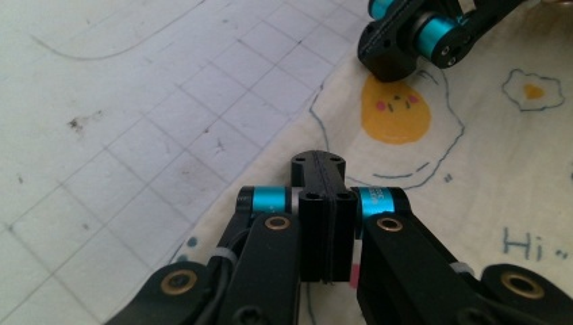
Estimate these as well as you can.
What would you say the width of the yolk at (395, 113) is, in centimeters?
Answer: Close to 3.2 cm.
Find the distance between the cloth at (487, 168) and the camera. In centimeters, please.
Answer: I'd estimate 12.7 cm.
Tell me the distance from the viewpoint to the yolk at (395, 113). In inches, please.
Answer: I'd estimate 5.1 in.
